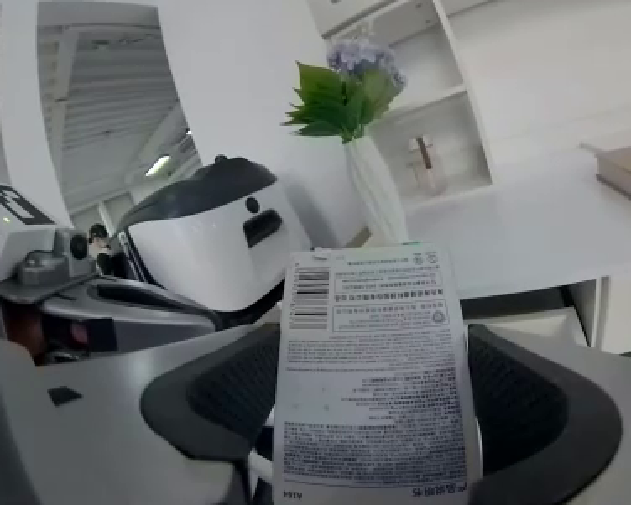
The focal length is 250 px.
Check: the spot at (413, 218) nearer than 85 cm to camera? (Y/N)
Y.
i need the depth for the packet located at (376, 381)
8.3 cm.
Which is the more distant of the spot at (568, 299) and the spot at (319, 175)?
The spot at (319, 175).
